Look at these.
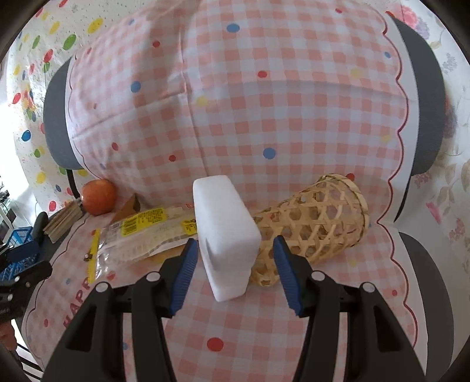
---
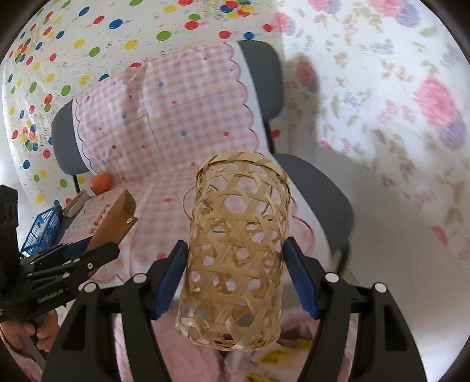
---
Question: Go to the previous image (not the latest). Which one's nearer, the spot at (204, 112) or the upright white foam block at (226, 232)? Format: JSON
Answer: {"answer": "upright white foam block at (226, 232)"}

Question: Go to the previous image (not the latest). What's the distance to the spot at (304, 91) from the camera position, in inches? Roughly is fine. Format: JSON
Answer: {"answer_in": 6}

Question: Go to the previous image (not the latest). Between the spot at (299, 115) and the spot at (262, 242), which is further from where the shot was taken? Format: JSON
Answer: {"answer": "spot at (299, 115)"}

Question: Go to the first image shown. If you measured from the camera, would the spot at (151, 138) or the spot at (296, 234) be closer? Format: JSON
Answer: {"answer": "spot at (296, 234)"}

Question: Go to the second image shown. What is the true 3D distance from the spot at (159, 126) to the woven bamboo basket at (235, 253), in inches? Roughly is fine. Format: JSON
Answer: {"answer_in": 18}

